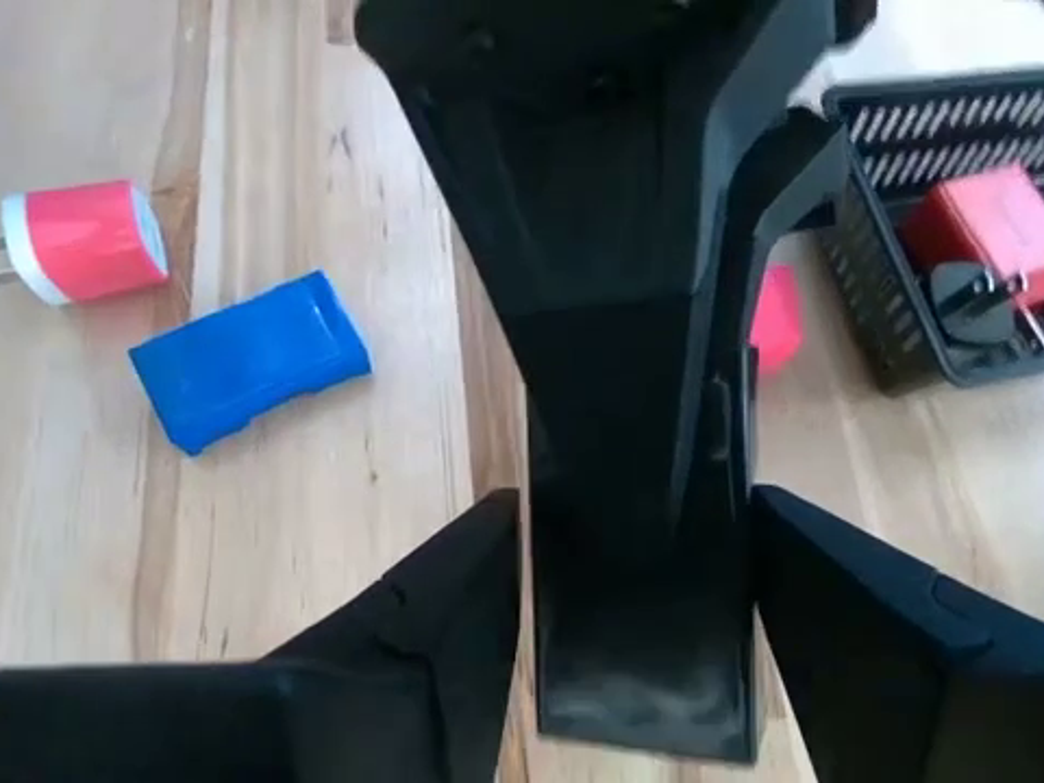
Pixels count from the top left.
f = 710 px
Q1. The red plug block located at <1003, 229> or the blue rectangular block located at <255, 357>: which one is nearer the camera? Tell me briefly.
A1. the blue rectangular block

Q2. I'm curious how long the blue rectangular block located at <255, 357> is. Tell me briefly.
A2. Best guess, 62 millimeters.

Q3. How far are the red plug block located at <1003, 229> and the blue rectangular block located at <255, 357> from each other? Tell me briefly.
A3. The distance is about 266 millimeters.

Q4. Any idea how wide the blue rectangular block located at <255, 357> is? Tell me briefly.
A4. I'd say 35 millimeters.

